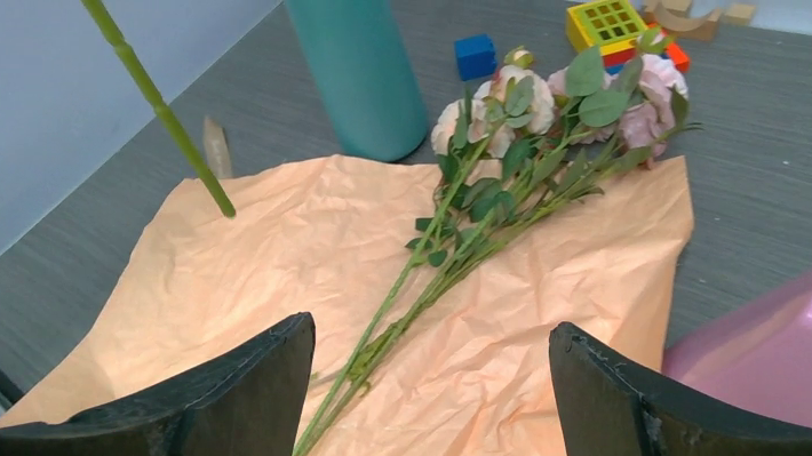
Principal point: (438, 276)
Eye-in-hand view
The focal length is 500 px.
- Relative to the gripper's fingertips, what are the x, y and z of the vase? Camera axes x right, y down, z forward; units mm.
= (-73, -217, 253)
